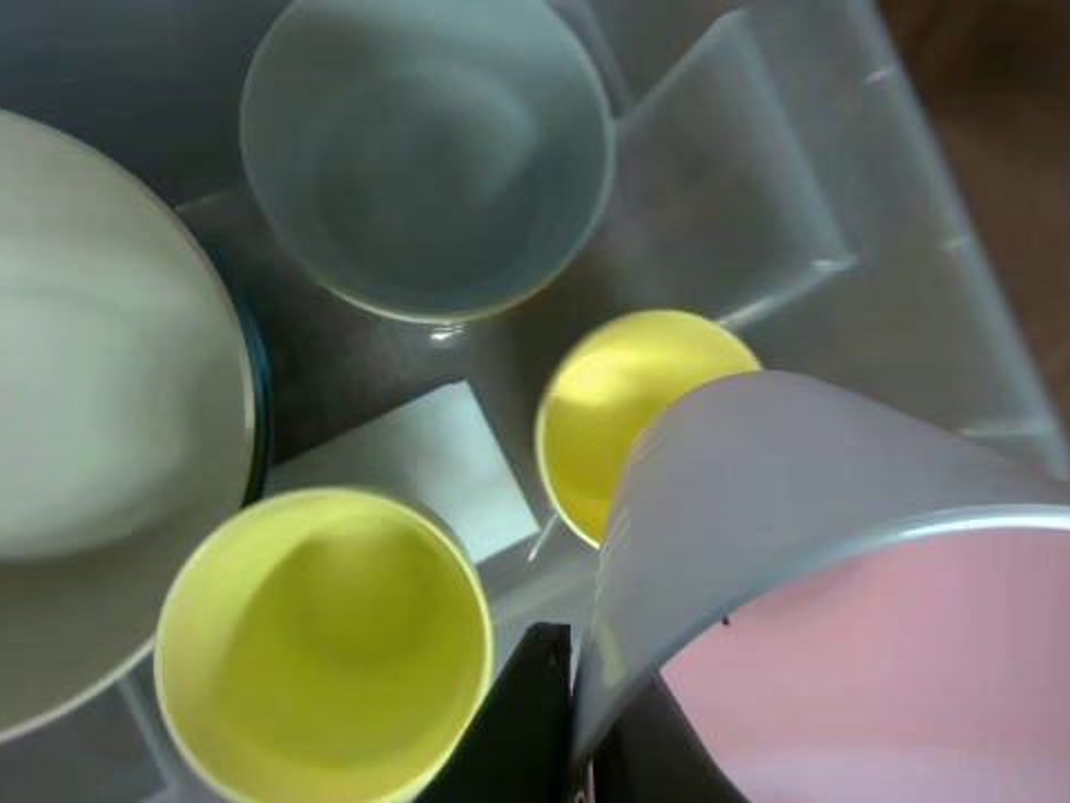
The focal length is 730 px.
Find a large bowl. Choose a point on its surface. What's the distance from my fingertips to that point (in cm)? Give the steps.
Where the fingertips would meet: pixel (558, 659), depth ≈ 9.5 cm
Large bowl: pixel (52, 411), depth ≈ 24.5 cm
Forward = object depth − fingertip depth = 24.5 − 9.5 = 15.0 cm
Right of the fingertips ≈ -17.4 cm
Down from the fingertips ≈ -3.1 cm
Total distance = √(forward² + right² + down²) = √(15.0² + (-17.4)² + (-3.1)²) = 23.2 cm
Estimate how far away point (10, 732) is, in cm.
18.2
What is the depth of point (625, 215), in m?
0.318
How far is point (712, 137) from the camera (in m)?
0.331
